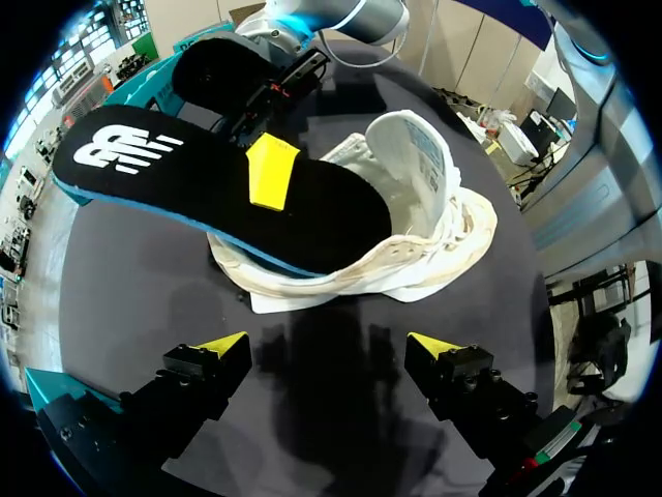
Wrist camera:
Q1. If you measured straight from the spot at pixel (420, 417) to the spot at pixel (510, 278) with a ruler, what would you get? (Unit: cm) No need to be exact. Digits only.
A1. 22

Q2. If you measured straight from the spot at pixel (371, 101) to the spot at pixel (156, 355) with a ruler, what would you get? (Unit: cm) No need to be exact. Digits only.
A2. 54

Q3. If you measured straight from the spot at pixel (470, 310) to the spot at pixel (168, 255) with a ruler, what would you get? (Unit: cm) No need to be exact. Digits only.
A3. 38

